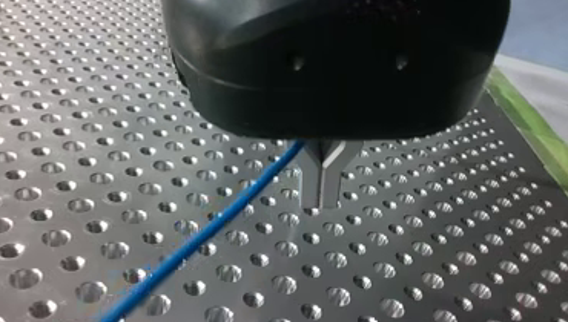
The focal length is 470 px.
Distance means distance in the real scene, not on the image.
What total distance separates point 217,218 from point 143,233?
30 mm

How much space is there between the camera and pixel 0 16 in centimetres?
33.4

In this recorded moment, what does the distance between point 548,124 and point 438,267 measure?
284 mm

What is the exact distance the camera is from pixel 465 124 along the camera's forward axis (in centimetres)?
35.7

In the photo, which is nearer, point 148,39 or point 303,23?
point 303,23

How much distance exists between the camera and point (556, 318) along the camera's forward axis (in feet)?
0.601

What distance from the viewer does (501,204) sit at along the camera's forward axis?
0.840 ft

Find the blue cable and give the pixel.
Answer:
(191, 241)

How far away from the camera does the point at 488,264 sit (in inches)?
8.05

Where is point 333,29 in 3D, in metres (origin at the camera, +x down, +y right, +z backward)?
(-0.021, 0.008, -0.074)

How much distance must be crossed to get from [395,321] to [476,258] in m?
0.066

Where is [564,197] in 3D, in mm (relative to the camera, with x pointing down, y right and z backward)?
(22, 171, -285)

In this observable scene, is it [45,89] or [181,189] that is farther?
[45,89]

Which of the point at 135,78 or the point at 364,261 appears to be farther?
the point at 135,78

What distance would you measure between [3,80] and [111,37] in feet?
0.375

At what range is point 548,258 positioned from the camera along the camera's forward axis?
220 millimetres

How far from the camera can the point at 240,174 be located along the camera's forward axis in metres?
0.222

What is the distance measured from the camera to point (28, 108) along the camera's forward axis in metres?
0.231
